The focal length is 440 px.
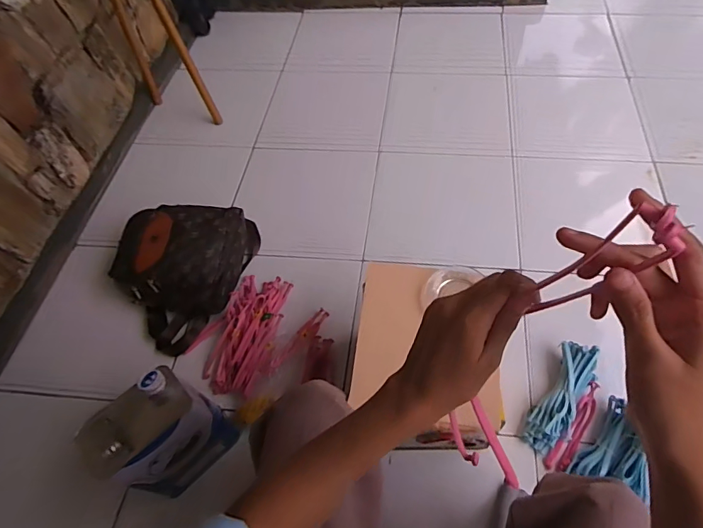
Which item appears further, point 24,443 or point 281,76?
point 281,76

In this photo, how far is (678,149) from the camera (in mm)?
1172

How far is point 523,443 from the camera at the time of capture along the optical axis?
2.759 feet

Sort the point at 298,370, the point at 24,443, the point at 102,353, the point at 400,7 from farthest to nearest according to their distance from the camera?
1. the point at 400,7
2. the point at 102,353
3. the point at 24,443
4. the point at 298,370

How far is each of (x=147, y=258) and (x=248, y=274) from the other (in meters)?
0.221

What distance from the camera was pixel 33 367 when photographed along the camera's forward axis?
107.0 centimetres

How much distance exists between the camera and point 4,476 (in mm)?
1011

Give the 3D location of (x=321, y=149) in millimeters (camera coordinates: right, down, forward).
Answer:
(-86, -341, 1335)

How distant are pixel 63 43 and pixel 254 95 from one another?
0.491 meters

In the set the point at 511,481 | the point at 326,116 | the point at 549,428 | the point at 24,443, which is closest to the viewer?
the point at 511,481

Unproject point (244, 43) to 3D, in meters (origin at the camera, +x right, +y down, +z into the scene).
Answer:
(-0.372, -0.778, 1.607)

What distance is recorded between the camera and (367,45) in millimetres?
1573

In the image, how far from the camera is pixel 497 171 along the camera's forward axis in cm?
122.4

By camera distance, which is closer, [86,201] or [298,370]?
[298,370]

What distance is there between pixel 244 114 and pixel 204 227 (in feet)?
1.786

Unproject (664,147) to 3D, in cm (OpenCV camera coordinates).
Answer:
(88.2, -32.9, 118.5)

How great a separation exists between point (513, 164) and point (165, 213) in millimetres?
908

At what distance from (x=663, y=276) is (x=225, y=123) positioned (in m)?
1.361

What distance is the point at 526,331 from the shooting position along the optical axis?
0.933 meters

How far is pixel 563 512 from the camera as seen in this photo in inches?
19.06

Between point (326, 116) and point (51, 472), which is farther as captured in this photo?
point (326, 116)

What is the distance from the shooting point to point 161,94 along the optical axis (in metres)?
1.481

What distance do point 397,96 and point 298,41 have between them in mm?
450
